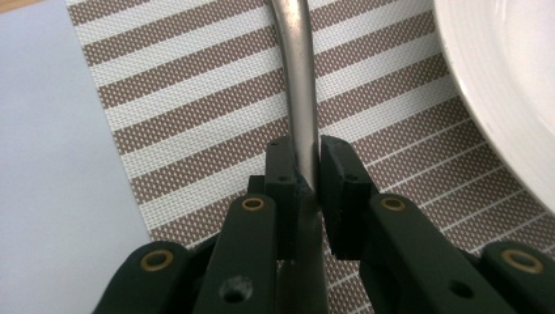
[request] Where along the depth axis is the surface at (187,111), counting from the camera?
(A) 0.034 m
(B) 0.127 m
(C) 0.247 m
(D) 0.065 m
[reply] (B)
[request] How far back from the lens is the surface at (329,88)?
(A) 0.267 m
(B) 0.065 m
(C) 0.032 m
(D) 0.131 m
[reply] (D)
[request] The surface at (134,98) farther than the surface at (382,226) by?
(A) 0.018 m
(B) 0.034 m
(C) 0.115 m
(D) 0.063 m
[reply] (D)
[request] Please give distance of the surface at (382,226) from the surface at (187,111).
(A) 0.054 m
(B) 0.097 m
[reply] (B)
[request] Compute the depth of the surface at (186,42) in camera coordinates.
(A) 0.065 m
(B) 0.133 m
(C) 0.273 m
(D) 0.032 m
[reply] (B)
